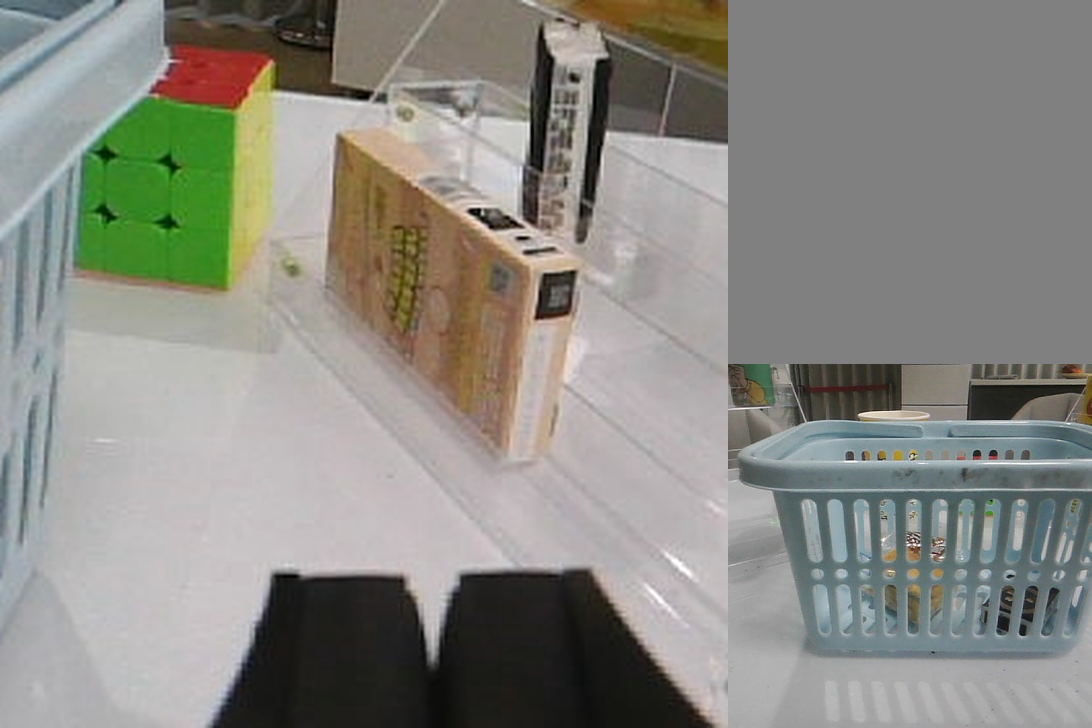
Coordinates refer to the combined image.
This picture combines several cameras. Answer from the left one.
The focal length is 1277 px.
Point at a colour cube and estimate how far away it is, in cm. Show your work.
Location: (180, 160)
Edges: (168, 285), (195, 47)
Size in pixels = sqrt((195 - 168)^2 + (285 - 47)^2) = 240 px
Physical size ≈ 11.8 cm
Distance = focal length * physical size / size in pixels = 1277 * 11.8 / 240 = 62.8 cm
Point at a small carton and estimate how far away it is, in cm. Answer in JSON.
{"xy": [446, 281], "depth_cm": 49.6}
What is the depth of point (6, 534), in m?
0.35
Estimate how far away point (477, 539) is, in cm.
44.8
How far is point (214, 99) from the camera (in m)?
0.57
